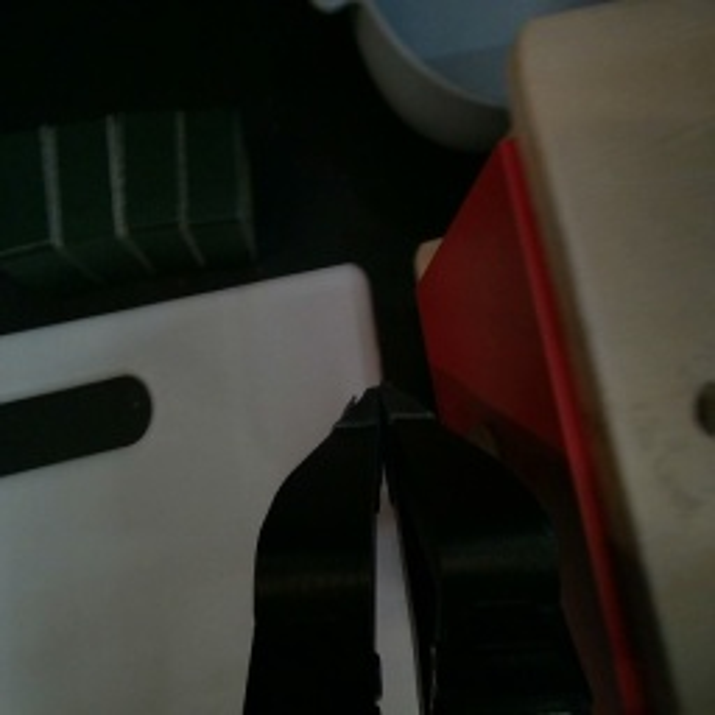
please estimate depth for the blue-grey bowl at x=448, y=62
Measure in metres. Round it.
About 0.21 metres.
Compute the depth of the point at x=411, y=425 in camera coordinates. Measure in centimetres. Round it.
About 11 centimetres.
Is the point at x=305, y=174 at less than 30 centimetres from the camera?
Yep.
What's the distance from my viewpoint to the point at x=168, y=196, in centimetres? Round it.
About 16 centimetres.
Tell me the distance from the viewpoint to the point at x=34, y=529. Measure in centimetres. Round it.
About 17 centimetres.
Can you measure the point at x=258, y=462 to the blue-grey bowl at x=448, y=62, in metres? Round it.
About 0.17 metres.
